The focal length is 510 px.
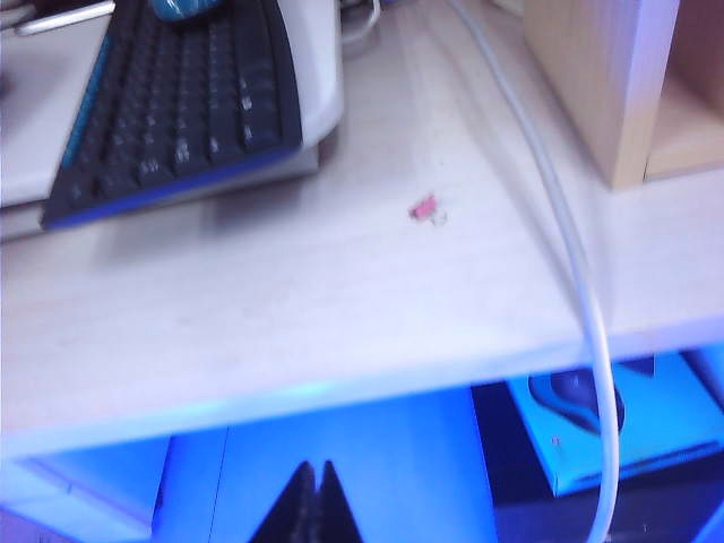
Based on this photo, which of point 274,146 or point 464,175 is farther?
point 464,175

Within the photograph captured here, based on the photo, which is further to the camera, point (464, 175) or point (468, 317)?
point (464, 175)

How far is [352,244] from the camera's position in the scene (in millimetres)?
303

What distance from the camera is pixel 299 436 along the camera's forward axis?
1.030 m

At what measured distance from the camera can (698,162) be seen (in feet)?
0.904

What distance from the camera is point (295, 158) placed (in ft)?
1.121

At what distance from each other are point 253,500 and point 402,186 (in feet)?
2.696

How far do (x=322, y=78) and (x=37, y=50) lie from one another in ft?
1.165

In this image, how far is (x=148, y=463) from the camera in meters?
0.972

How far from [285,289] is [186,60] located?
172 mm

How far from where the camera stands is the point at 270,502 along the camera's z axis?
94.8 cm

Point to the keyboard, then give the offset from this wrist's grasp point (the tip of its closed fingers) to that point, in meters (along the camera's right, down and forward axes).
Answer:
(171, 102), offset (-0.109, -0.137, 0.213)

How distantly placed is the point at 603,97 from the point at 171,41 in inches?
11.29

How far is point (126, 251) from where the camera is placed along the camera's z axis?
1.132ft

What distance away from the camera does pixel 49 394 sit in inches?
10.89

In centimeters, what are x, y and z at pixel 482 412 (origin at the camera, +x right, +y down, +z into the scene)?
(11.8, 14.7, 53.3)

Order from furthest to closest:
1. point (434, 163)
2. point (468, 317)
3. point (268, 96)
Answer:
1. point (434, 163)
2. point (268, 96)
3. point (468, 317)

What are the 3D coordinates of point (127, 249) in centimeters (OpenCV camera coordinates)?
(-16.2, -1.4, 34.7)
